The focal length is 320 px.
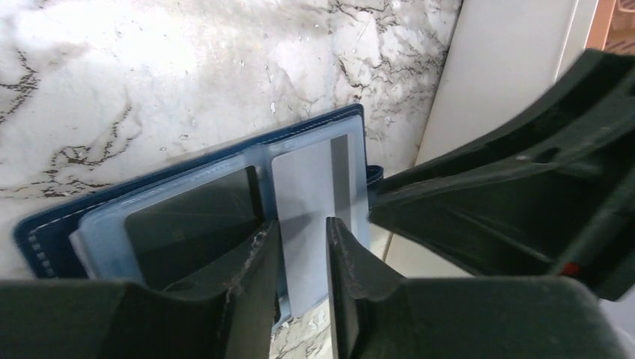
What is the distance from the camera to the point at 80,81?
0.093 meters

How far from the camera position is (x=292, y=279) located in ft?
0.549

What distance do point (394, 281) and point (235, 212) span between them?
0.078m

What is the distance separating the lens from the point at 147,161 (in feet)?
0.364

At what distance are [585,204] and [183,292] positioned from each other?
143mm

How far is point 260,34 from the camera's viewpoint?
5.25 inches

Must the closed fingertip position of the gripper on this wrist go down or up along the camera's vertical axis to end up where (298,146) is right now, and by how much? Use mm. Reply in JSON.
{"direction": "up", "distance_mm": 36}

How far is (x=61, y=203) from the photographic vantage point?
0.095m

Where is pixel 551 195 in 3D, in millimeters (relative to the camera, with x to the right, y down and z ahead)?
(93, 5, 130)

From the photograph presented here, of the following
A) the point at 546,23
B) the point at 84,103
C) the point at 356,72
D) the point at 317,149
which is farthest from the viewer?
the point at 546,23

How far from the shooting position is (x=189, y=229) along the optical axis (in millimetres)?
121

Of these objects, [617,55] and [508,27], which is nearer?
[617,55]

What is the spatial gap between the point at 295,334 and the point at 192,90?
0.148 meters

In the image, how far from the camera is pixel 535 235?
137mm

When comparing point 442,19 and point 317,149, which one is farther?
point 442,19

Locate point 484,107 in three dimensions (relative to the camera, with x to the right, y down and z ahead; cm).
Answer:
(11.8, -5.5, 23.1)

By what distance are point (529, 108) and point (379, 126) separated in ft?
0.277

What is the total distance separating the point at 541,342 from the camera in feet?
0.099

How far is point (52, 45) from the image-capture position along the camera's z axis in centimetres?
8.7

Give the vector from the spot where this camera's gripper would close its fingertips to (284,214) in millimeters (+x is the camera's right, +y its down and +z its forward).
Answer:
(-10, -4, 3)

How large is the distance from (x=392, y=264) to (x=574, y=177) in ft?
0.484

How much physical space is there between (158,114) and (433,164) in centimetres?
12.9

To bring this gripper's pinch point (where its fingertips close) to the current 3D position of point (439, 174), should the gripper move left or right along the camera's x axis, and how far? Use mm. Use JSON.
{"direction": "right", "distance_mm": 69}

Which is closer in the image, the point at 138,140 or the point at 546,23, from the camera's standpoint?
the point at 138,140

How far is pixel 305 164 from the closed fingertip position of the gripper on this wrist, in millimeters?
28

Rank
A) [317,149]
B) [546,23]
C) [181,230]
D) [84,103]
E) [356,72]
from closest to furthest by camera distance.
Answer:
[84,103] → [181,230] → [317,149] → [356,72] → [546,23]

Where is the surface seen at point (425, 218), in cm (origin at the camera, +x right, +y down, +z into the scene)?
(5.0, 1.7, 15.4)
